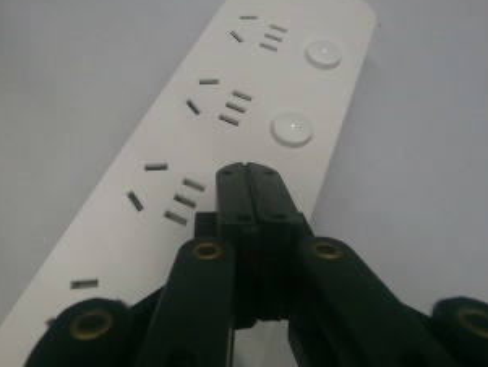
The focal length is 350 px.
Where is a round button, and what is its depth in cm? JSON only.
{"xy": [291, 127], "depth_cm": 12.8}
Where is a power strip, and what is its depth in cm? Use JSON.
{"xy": [252, 103], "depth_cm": 13.5}
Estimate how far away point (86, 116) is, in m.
0.168
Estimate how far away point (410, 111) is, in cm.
17.7
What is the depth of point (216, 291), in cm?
6.0
